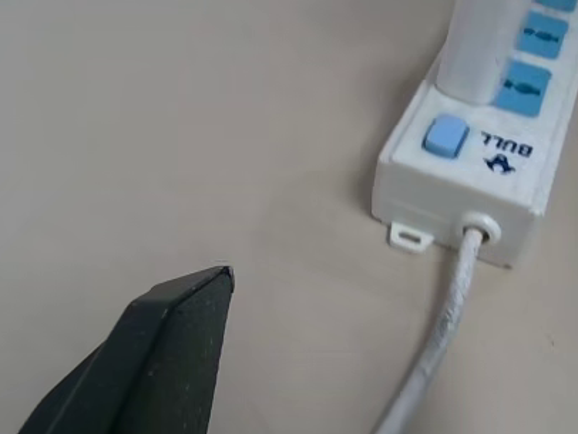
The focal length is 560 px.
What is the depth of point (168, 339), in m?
0.072
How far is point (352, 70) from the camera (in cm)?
25.4
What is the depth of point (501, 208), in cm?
17.4
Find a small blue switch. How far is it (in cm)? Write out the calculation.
Location: (443, 137)
Endpoints: (429, 128), (461, 143)
Apparent span = √((461 − 429)² + (143 − 128)²) = 35 px
Actual span ≈ 1.1 cm
Depth = focal length × actual span ÷ apparent span = 560 × 1.1 ÷ 35 = 17.6 cm
